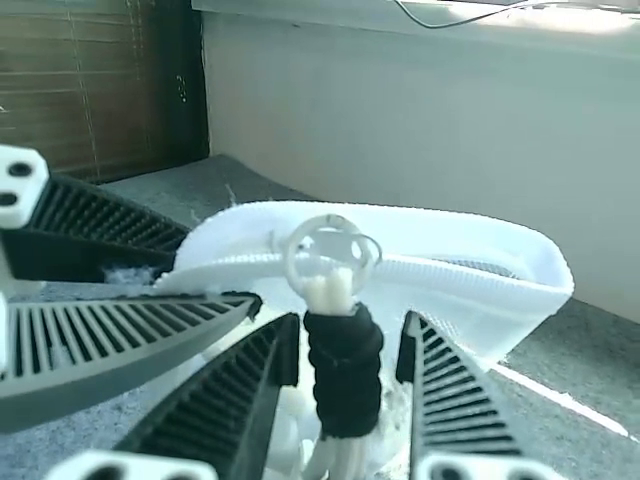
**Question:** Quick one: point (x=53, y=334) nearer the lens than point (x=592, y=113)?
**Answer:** Yes.

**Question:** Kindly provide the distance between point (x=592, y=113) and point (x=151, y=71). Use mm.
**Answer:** 609 mm.

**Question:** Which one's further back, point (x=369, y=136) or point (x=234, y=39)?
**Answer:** Point (x=234, y=39).

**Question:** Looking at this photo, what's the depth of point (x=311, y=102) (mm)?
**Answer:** 623 mm.

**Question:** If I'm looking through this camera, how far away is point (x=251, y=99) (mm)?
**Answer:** 698 mm.

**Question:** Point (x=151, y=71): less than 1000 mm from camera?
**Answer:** Yes.

